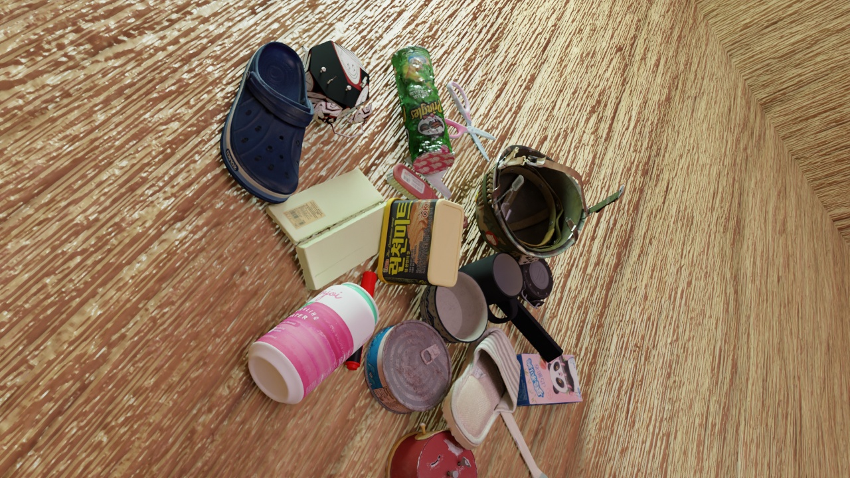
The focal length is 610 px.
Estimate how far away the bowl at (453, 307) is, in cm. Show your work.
Edge pixels: (460, 271), (460, 343)
Physical span ≈ 11.3 cm
Span in the image = 343 − 271 = 72 px
Depth = focal length × physical span ÷ span in the image = 610 × 11.3 ÷ 72 = 95.7 cm
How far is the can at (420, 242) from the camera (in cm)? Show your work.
Edge pixels: (420, 199), (420, 284)
Physical span ≈ 12.6 cm
Span in the image = 284 − 199 = 85 px
Depth = focal length × physical span ÷ span in the image = 610 × 12.6 ÷ 85 = 90.4 cm
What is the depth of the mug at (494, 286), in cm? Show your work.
Edge pixels: (477, 260), (513, 319)
Physical span ≈ 11.6 cm
Span in the image = √((513 − 477)² + (319 − 260)²) = 69 px
Depth = focal length × physical span ÷ span in the image = 610 × 11.6 ÷ 69 = 102.6 cm
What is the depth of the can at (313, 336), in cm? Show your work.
Edge pixels: (259, 388), (367, 291)
Physical span ≈ 18.4 cm
Span in the image = √((367 − 259)² + (388 − 291)²) = 145 px
Depth = focal length × physical span ÷ span in the image = 610 × 18.4 ÷ 145 = 77.4 cm
